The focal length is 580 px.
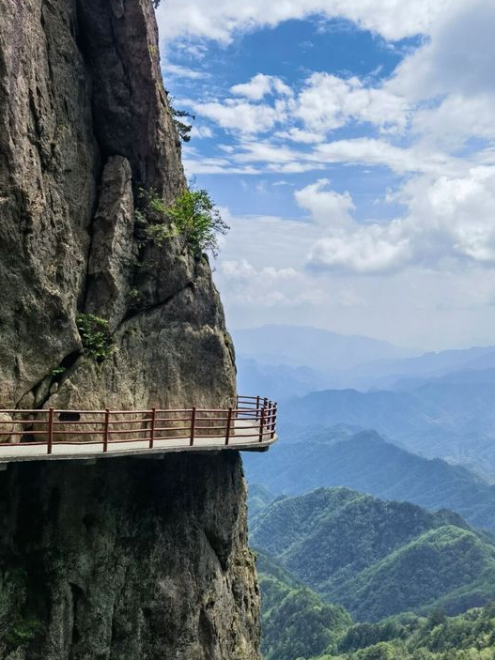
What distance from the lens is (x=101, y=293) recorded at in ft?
67.0

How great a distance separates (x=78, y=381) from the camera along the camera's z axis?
19.1 meters

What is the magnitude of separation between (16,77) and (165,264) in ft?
26.2

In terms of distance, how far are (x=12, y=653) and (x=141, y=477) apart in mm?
6076

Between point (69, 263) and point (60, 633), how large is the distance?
11.3 metres

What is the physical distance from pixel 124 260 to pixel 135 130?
5.43 m

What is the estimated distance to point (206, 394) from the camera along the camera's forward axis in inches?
910

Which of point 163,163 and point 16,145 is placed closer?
point 16,145

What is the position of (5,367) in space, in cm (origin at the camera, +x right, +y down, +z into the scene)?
(-724, 112, 1736)

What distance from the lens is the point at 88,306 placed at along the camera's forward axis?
20215 mm

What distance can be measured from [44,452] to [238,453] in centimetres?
1024

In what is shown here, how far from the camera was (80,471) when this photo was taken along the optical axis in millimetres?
18618

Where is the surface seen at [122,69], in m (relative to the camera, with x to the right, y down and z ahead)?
(-4.89, -10.22, 22.37)

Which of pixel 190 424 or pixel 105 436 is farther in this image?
pixel 190 424

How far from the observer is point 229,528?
75.2ft

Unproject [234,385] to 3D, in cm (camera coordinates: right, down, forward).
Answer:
(-56, 238, 2494)

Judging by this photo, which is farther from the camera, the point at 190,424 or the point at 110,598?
the point at 190,424

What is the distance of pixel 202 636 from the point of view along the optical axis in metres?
20.0

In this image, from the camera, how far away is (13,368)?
57.6 feet

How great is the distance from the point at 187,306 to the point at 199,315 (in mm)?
763

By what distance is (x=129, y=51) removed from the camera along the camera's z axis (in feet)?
73.1
